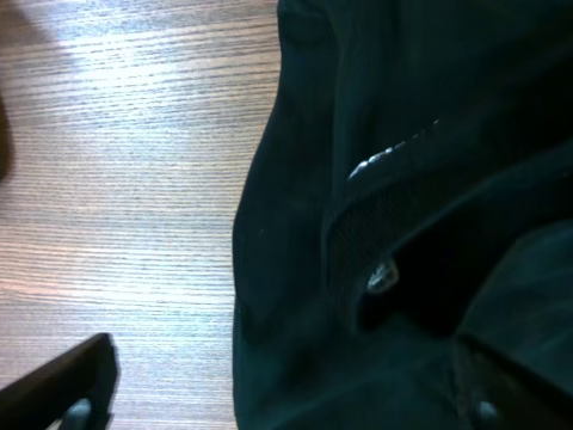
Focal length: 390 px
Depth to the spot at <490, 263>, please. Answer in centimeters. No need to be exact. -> 17 centimeters.
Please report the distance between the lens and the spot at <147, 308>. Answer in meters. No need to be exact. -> 0.22 meters.
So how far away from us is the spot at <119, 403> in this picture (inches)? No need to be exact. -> 10 inches.
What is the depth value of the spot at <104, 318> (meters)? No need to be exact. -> 0.23 meters.
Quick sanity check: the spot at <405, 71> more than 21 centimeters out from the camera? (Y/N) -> N.
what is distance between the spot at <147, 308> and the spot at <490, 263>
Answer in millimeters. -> 180 millimeters.
